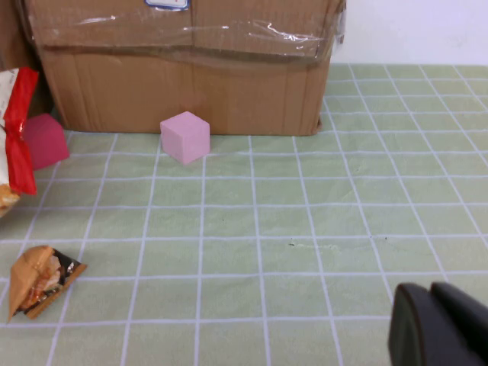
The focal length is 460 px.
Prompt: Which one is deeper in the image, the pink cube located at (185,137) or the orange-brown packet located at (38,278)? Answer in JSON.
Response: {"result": "pink cube"}

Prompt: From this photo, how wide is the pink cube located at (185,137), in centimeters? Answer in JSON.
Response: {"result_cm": 5}

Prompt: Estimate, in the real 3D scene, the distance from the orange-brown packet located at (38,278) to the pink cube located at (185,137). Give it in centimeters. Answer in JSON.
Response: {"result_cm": 17}

